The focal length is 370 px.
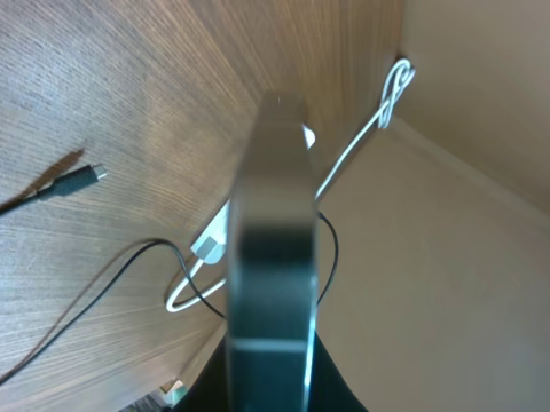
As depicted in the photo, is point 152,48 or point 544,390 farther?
point 544,390

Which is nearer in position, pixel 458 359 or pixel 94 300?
pixel 94 300

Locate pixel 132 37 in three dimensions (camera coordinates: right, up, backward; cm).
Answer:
(-7.9, 9.4, -20.4)

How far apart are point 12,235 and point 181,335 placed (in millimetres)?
485

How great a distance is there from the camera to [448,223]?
0.764 m

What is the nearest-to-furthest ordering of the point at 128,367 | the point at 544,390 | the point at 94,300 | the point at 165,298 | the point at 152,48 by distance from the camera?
the point at 152,48 < the point at 94,300 < the point at 165,298 < the point at 128,367 < the point at 544,390

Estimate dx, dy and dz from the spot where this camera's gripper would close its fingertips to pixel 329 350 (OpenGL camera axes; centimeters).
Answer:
(11.7, -27.4, -69.0)

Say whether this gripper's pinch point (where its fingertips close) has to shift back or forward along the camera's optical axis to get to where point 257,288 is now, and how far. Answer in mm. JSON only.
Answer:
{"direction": "back", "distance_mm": 40}

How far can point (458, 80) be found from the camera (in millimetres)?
553

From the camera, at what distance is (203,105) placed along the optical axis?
29.4cm

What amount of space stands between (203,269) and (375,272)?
16.16 inches

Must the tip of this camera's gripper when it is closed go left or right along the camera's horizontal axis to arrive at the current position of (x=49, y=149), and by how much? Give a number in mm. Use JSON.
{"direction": "left", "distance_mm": 126}

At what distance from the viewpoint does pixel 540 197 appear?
0.694 m

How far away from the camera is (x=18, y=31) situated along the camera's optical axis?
15.9 centimetres

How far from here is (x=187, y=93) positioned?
0.884 ft

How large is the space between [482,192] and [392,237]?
20.3cm

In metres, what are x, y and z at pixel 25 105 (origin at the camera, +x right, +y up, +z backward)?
(-0.123, 0.050, -0.182)

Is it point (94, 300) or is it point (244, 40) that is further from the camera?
point (94, 300)

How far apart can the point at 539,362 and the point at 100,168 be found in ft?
2.709

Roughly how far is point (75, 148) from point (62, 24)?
7.4 centimetres

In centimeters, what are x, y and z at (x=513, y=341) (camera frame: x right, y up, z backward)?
(46.0, -26.1, -70.7)

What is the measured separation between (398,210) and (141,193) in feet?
2.020

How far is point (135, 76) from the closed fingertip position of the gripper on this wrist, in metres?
0.190

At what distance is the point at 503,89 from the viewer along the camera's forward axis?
50.3 cm

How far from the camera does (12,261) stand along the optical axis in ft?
0.783

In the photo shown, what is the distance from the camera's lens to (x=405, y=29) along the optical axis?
1.750ft

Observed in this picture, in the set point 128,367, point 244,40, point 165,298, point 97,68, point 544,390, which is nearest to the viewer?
point 97,68
